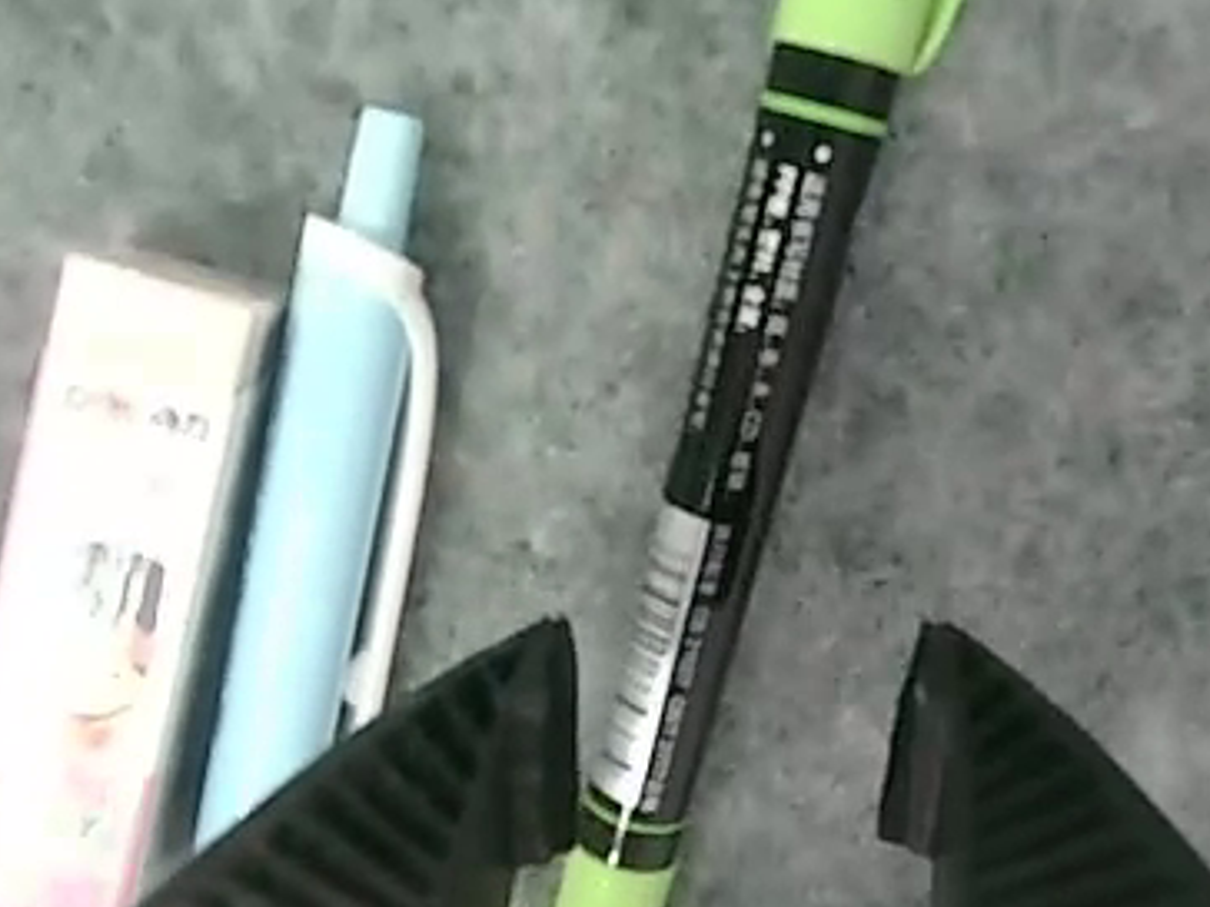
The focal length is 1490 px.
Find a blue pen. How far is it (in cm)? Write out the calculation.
Location: (324, 569)
Opposite edges: (261, 472), (422, 500)
Size in pixels = sqrt((422 - 261)**2 + (500 - 472)**2) = 163 px
True size ~ 1.4 cm
Distance from the camera = focal length * true size / size in pixels = 1490 * 1.4 / 163 = 12.8 cm
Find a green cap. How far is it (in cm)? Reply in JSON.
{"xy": [613, 905], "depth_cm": 13.9}
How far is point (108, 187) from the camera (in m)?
0.13
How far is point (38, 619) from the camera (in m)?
0.12
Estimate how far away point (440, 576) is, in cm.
14.1
